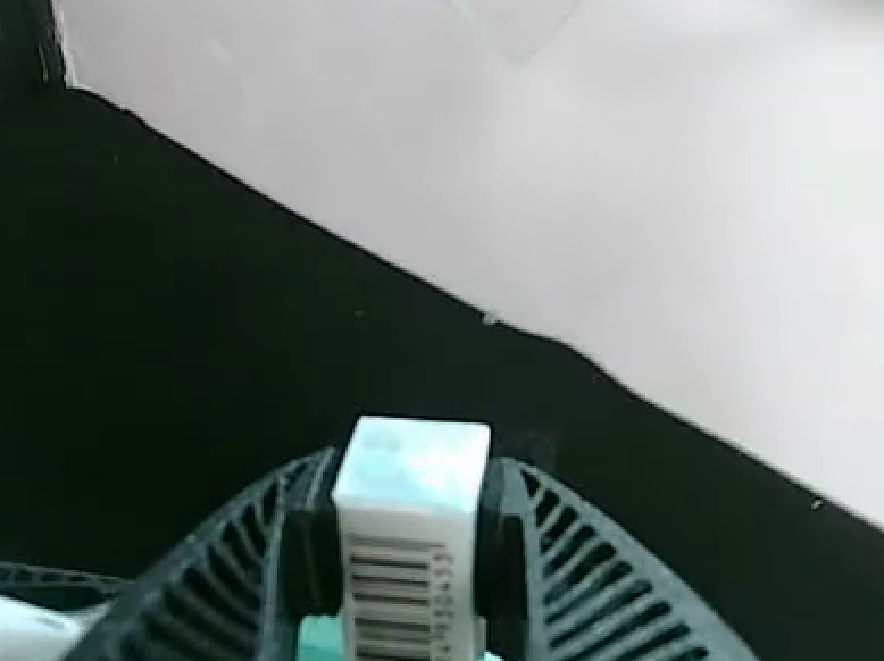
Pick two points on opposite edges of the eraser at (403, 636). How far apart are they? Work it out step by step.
Actual span ≈ 1.8 cm
Endpoints: (344, 635), (483, 639)
Apparent span = sqrt((483 - 344)^2 + (639 - 635)^2) = 139 px
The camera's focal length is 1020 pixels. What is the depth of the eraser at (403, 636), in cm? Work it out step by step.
Depth = focal length * actual span / apparent span = 1020 * 1.8 / 139 = 13.2 cm
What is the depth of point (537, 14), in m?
0.423
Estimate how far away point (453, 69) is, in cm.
47.1
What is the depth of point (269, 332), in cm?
52.8
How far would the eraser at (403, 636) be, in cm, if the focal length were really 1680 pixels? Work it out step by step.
Depth = focal length * actual span / apparent span = 1680 * 1.8 / 139 = 21.8 cm
